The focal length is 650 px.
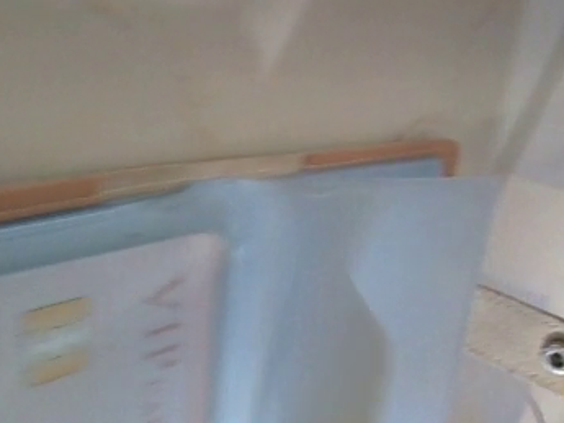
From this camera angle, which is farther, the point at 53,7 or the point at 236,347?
the point at 236,347

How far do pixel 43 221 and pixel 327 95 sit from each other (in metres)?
0.060

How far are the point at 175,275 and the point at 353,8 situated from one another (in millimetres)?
61

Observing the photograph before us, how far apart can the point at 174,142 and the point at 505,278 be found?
16.1 centimetres

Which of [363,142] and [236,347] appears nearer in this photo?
[236,347]

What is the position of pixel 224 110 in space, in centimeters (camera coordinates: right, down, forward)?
(-0.9, -1.6, 10.9)

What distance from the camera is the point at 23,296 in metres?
0.087

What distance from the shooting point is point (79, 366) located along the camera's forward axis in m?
0.095

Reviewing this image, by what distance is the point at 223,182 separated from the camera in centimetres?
11.1

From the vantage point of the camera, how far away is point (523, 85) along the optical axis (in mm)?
191

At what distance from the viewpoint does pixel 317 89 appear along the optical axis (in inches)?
4.89

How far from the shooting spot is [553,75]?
0.205m

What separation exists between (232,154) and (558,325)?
103mm

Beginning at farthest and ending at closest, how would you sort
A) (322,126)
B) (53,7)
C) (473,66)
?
(473,66) > (322,126) > (53,7)

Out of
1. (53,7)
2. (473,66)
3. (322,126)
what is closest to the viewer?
(53,7)

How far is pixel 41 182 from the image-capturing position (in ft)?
0.292

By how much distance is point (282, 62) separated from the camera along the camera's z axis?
0.116 meters

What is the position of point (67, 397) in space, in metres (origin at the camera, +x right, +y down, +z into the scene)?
(-0.031, 0.027, 0.095)

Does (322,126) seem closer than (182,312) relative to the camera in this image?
No

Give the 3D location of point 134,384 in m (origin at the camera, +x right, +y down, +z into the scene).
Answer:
(-0.023, 0.028, 0.103)

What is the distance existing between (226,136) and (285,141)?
1.5 cm

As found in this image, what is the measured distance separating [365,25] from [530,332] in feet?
0.308

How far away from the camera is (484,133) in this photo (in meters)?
0.181
